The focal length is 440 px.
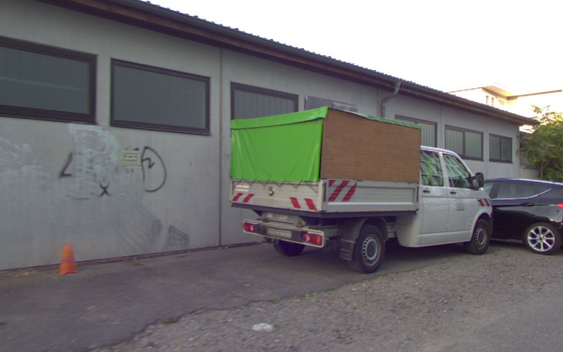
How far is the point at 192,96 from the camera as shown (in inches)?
303

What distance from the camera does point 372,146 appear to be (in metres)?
6.16

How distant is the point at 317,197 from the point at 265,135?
1332mm

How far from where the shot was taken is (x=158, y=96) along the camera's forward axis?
7.25 metres

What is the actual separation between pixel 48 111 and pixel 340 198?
4.22 metres

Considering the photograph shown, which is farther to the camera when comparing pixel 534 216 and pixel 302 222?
pixel 534 216

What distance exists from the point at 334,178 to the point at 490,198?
4.82 m

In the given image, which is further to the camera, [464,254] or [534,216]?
[534,216]

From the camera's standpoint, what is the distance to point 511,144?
60.9 feet

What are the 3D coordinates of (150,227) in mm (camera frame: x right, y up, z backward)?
(-2154, -814, -7050)

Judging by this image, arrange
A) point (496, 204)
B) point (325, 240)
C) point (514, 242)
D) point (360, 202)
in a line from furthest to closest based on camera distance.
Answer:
point (514, 242) → point (496, 204) → point (325, 240) → point (360, 202)

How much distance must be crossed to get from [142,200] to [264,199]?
6.81 feet

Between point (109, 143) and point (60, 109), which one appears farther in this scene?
point (109, 143)

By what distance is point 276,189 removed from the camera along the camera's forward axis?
6252 millimetres

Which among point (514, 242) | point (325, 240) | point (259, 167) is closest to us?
point (259, 167)

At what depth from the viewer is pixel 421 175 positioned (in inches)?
283

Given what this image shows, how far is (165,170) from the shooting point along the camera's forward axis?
7279mm

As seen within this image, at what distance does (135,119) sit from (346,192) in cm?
356

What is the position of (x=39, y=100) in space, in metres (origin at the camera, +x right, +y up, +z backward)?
(-3.39, 1.01, -5.89)

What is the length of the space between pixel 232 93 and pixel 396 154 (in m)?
3.38

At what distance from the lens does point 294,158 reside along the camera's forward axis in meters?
5.96

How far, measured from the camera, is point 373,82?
11633mm

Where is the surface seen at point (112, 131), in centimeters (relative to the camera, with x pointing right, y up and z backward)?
(-262, 66, -660)
